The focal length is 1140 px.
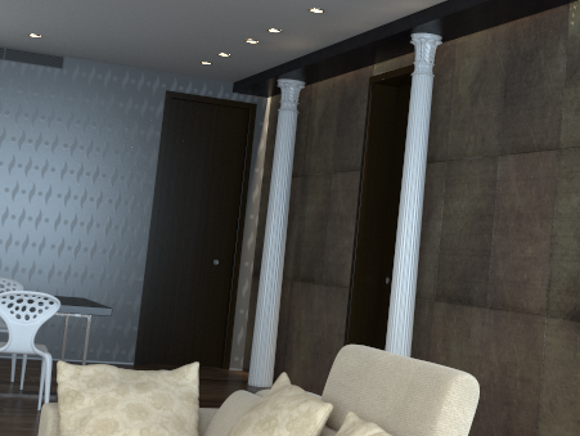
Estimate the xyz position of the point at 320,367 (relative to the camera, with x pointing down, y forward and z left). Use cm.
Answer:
(130, 1007, -28)

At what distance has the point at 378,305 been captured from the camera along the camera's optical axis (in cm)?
962

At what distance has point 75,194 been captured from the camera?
1159 cm

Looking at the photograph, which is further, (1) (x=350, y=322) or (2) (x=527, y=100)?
(1) (x=350, y=322)

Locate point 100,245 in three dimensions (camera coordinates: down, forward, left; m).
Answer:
(0.26, 11.68, 1.89)

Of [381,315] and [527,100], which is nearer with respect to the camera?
[527,100]

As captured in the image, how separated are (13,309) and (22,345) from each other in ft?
0.80

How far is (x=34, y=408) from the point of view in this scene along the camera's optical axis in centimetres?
822

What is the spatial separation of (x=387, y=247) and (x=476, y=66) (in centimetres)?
218

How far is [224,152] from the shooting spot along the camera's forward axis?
12.2 meters

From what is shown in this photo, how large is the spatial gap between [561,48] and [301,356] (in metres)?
4.62

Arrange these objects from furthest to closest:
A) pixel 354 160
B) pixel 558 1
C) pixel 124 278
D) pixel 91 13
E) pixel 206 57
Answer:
pixel 124 278, pixel 206 57, pixel 354 160, pixel 91 13, pixel 558 1

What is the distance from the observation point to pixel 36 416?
310 inches

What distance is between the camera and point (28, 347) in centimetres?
768

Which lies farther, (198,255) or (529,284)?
(198,255)

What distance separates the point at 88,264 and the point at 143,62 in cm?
209

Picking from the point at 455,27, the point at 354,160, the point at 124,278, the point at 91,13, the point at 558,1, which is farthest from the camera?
the point at 124,278

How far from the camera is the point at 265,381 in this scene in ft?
35.4

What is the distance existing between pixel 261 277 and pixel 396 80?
99.5 inches

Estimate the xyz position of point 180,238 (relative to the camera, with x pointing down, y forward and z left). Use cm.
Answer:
(21, 1204, 113)

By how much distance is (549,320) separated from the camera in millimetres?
6694

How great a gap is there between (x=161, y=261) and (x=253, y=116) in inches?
71.2

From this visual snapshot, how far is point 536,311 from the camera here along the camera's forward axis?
6840mm
